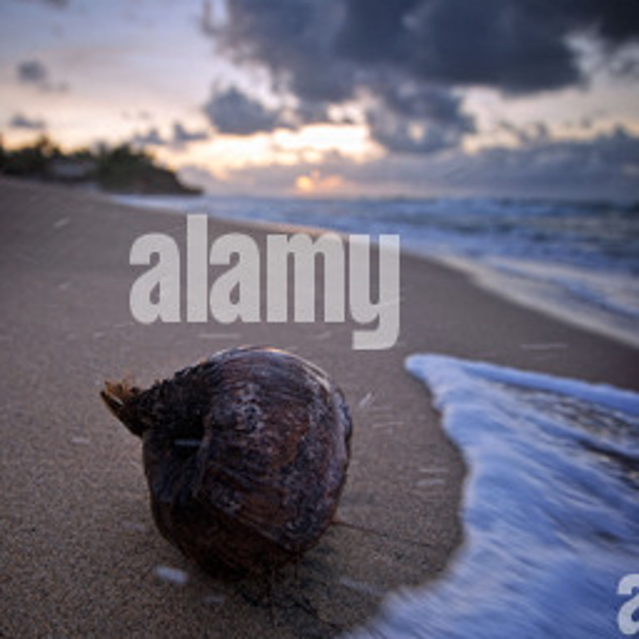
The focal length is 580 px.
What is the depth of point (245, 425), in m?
0.529
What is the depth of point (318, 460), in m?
0.544
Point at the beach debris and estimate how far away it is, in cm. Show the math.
Pixel: (240, 455)
Edges: (178, 373), (308, 547)
Size in the image = √((308 - 178)² + (547 - 373)²) = 217 px
Actual size ≈ 20.0 cm
Depth = focal length · actual size / size in the image = 580 · 20.0 / 217 = 53.5 cm
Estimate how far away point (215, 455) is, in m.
0.522
